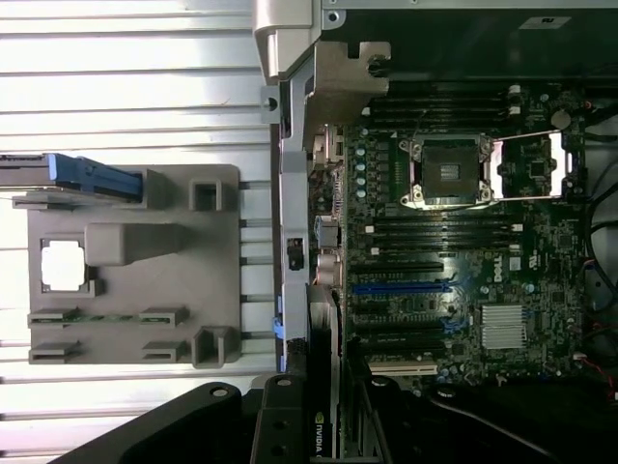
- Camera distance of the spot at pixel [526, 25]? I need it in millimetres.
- About 274 mm.
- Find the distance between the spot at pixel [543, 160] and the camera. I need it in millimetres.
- About 385 mm.
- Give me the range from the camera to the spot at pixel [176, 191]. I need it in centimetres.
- About 39.5 cm.
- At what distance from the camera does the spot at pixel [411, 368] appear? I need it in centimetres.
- About 37.8 cm.
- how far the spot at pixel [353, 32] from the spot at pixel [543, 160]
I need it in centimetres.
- About 25.0 cm.
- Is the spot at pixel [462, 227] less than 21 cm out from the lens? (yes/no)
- No.
